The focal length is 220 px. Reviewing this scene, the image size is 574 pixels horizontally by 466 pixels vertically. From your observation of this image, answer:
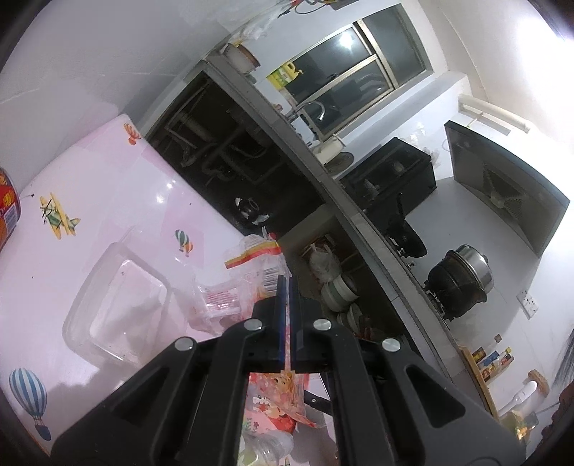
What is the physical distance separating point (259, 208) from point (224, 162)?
39.1 cm

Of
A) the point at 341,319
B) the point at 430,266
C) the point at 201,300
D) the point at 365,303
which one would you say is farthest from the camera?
the point at 365,303

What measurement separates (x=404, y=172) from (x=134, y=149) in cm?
140.2

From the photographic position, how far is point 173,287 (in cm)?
27.2

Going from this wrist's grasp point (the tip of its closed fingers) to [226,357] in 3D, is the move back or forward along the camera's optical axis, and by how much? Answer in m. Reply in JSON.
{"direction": "back", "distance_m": 0.069}

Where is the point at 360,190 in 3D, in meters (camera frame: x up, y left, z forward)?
(0.258, -0.495, 1.457)

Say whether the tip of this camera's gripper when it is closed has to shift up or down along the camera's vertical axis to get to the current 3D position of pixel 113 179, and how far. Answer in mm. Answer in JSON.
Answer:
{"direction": "up", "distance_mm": 116}

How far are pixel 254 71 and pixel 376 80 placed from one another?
43.89 inches

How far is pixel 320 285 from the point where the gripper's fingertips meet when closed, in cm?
104.0

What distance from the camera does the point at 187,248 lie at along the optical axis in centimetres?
35.0

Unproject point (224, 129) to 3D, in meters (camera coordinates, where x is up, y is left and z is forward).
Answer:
(0.641, 0.415, 1.296)

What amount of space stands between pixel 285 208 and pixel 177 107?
108.1 cm

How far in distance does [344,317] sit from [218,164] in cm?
119.4

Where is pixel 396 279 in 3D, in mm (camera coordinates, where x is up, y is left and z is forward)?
(-183, -384, 706)

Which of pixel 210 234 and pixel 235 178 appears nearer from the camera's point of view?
pixel 210 234

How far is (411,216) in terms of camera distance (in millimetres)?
1371

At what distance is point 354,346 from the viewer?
67 millimetres

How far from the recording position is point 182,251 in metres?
0.334

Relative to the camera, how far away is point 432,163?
3.849 ft

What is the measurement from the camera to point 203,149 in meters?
1.323

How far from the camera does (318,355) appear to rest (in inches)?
2.77

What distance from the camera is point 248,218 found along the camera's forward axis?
125.4cm

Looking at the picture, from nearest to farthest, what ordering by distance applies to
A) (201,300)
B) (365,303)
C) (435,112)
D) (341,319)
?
(201,300) < (341,319) < (365,303) < (435,112)

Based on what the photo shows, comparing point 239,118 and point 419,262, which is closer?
point 239,118

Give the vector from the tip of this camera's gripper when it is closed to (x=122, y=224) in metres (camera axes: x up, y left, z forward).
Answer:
(0.040, 0.236, 0.119)

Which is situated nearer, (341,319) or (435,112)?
(341,319)

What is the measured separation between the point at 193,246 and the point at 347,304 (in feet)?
2.800
